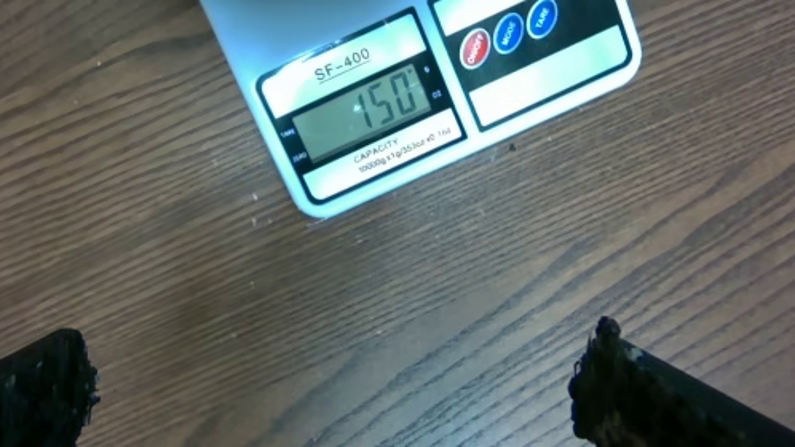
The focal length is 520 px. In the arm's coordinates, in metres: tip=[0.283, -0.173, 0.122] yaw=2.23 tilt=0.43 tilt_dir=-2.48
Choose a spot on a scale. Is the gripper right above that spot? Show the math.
Scale: pixel (404, 61)
Spot straight below the gripper: (343, 247)
Gap right in the image ≈ 0.022 m
Gap up in the image ≈ 0.076 m
Image right, in the arm's axes = (cos(yaw), sin(yaw)) = (cos(2.23), sin(2.23)) = (-0.612, 0.790)
Image up, in the arm's axes = (-sin(yaw), cos(yaw)) = (-0.790, -0.612)
Move = gap right × image right + gap up × image up = 0.022 × (-0.612, 0.790) + 0.076 × (-0.790, -0.612) = (-0.074, -0.029) m
Goal = tip + move = (0.283, -0.173) + (-0.074, -0.029) = (0.209, -0.202) m
Length of the move = √((-0.074)² + (-0.029)²) = 0.079 m
Lined up (within 0.02 m)? 0.079 ≥ 0.02, so no
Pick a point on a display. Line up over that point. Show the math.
Display: pixel (387, 101)
Spot straight below the gripper: (343, 247)
Gap right in the image ≈ 0.016 m
Gap up in the image ≈ 0.061 m
Image right, in the arm's axes = (cos(yaw), sin(yaw)) = (cos(2.23), sin(2.23)) = (-0.612, 0.790)
Image up, in the arm's axes = (-sin(yaw), cos(yaw)) = (-0.790, -0.612)
Move = gap right × image right + gap up × image up = 0.016 × (-0.612, 0.790) + 0.061 × (-0.790, -0.612) = (-0.058, -0.025) m
Goal = tip + move = (0.283, -0.173) + (-0.058, -0.025) = (0.225, -0.198) m
Length of the move = √((-0.058)² + (-0.025)²) = 0.063 m
Lined up before moving (within 0.02 m)? 0.063 ≥ 0.02, so no
